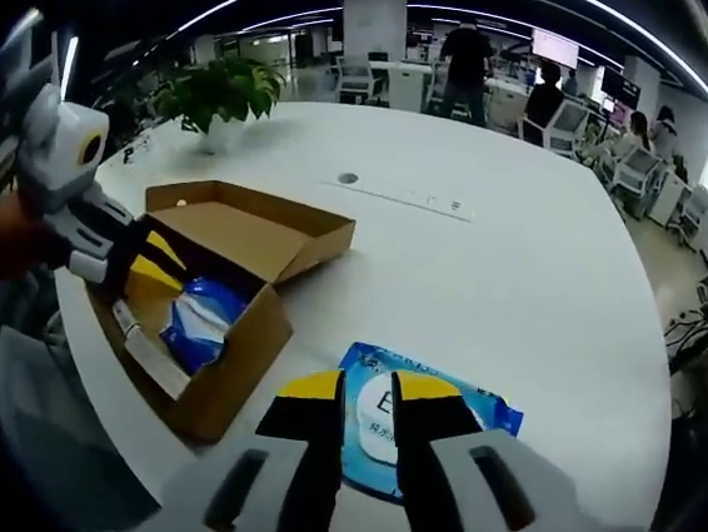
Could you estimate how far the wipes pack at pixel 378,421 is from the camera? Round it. Looks like 7 in.
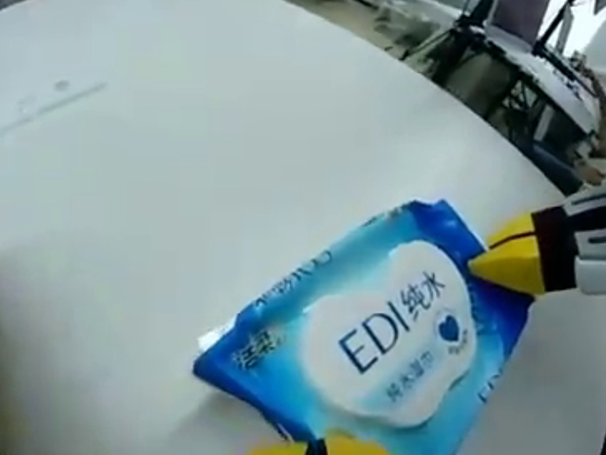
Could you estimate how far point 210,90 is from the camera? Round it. Looks like 12 in.
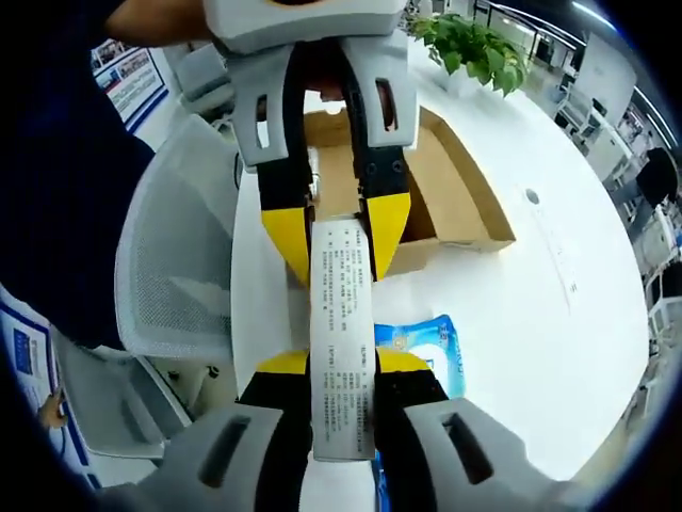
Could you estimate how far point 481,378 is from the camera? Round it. Looks like 9 in.
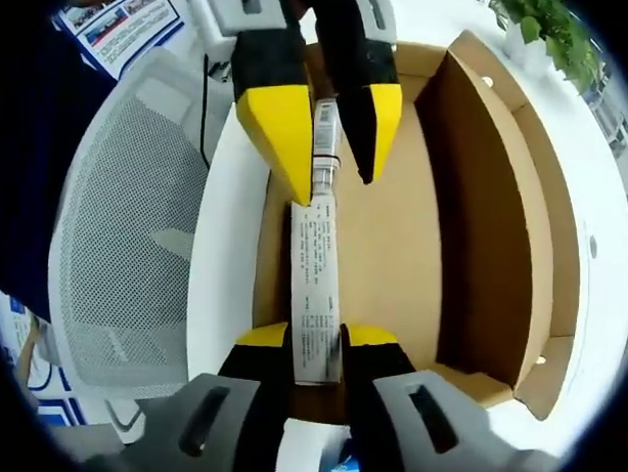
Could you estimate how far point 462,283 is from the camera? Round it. Looks like 6 in.
